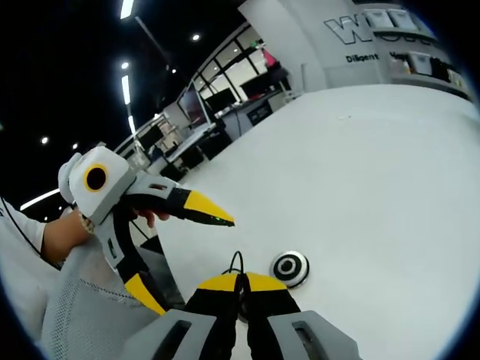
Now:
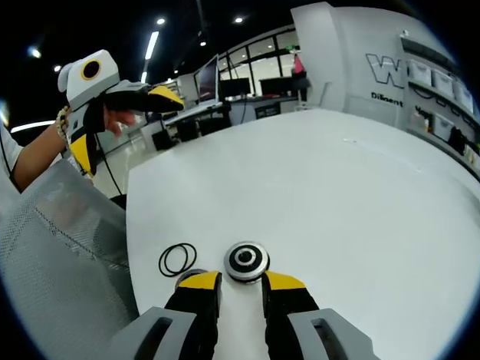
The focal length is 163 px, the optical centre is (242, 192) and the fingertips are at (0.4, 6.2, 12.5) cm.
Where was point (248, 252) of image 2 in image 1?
[288, 261]
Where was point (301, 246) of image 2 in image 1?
[333, 241]
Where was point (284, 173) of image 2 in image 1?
[296, 174]
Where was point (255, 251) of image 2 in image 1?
[294, 258]
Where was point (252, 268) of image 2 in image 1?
[295, 274]
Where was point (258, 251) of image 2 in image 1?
[296, 258]
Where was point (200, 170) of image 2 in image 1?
[220, 196]
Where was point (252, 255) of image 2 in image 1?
[292, 263]
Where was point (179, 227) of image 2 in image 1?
[219, 255]
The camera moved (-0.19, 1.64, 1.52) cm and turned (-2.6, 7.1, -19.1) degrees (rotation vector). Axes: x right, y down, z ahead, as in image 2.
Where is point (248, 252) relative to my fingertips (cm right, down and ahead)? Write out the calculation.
Same point in image 1: (288, 261)
Lens distortion: small
Corrected for the turn = (288, 261) rotated by (2.6, -7.1, 19.1) degrees = (244, 259)
Parallax in y = 259 - 252 = 7 px, too small to triangulate
Estimated depth ≈ 14.4 cm
Right of the camera ≈ 0.6 cm
Down from the camera ≈ 5.5 cm
From the fingertips = (right, down, depth) - fingertips = (0.6, 5.5, 14.4) - (0.4, 6.2, 12.5) = (0.2, -0.7, 1.9) cm
Would closing now pinch that exact spot? no
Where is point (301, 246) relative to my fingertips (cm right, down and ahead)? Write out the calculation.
Same point in image 1: (333, 241)
Lens distortion: too large to triangulate
Estimated depth ≈ 16.2 cm
Right of the camera ≈ 6.5 cm
Down from the camera ≈ 5.9 cm
From the fingertips = (right, down, depth) - fingertips = (6.5, 5.9, 16.2) - (0.4, 6.2, 12.5) = (6.1, -0.3, 3.7) cm
Would closing now pinch that exact spot? no
